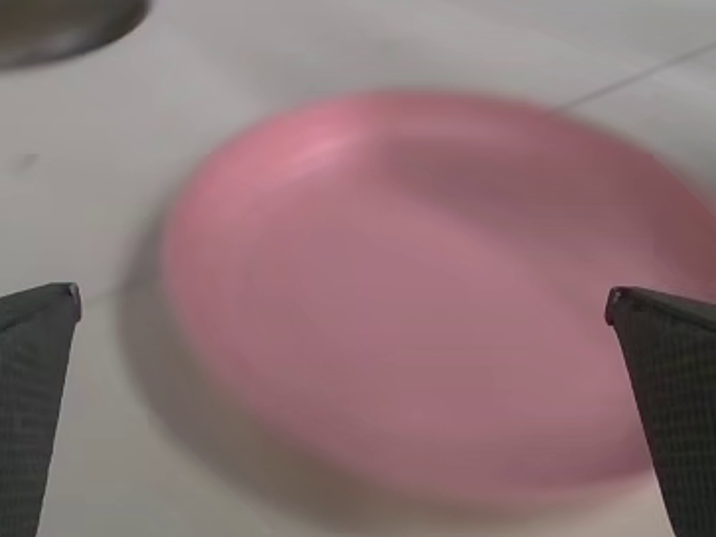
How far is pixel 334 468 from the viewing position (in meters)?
0.222

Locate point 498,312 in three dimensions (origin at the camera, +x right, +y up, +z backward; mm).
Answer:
(47, -15, -270)

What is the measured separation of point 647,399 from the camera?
0.098 m

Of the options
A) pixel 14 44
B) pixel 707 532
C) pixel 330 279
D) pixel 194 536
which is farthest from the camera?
pixel 14 44

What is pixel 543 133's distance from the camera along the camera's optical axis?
12.94 inches

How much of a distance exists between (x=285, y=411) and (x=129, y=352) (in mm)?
61

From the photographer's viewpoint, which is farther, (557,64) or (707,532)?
(557,64)

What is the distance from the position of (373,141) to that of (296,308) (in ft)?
0.327

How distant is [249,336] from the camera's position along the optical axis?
24.8cm

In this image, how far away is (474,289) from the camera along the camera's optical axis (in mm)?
279

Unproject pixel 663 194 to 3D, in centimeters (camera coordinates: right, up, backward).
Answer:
(11.3, 2.8, -30.1)

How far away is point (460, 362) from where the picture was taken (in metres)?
0.252

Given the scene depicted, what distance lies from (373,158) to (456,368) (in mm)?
111

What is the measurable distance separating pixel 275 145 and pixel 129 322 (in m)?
0.098

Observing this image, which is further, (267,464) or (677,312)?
(267,464)

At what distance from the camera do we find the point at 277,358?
243mm

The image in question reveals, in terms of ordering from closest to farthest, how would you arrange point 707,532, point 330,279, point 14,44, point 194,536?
point 707,532
point 194,536
point 330,279
point 14,44

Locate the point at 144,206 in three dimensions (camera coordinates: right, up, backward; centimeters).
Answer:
(-8.6, 2.5, -30.6)

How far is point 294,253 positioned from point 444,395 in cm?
7.8

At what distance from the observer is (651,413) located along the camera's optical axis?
9.7cm

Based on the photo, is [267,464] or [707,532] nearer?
[707,532]

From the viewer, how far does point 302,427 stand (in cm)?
21.7

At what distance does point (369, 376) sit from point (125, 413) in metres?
0.075
